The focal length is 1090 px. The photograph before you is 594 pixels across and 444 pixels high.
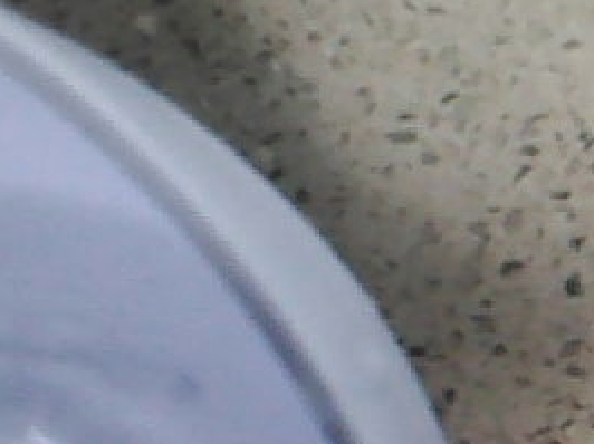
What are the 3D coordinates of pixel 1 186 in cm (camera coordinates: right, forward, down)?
(-4.0, 16.1, -0.5)

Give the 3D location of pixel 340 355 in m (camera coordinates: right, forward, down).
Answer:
(0.004, 0.110, 0.013)

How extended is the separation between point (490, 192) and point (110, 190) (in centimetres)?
5.2

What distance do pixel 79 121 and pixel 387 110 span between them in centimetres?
4.0

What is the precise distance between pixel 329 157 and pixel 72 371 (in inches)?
1.90

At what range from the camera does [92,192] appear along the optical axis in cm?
15.8

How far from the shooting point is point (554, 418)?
0.145 metres

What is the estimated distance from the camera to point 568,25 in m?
0.143

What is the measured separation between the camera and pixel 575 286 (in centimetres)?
14.3

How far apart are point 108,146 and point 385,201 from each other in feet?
0.122

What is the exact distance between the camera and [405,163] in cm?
15.1

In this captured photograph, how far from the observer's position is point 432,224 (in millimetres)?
150

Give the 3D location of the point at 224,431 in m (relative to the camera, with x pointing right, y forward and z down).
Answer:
(-0.010, 0.157, 0.030)

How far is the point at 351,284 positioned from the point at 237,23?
4.6 cm

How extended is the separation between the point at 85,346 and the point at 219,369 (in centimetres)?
2.0

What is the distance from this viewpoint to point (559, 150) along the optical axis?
5.66 inches

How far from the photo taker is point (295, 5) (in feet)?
0.511

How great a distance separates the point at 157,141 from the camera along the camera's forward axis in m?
0.140
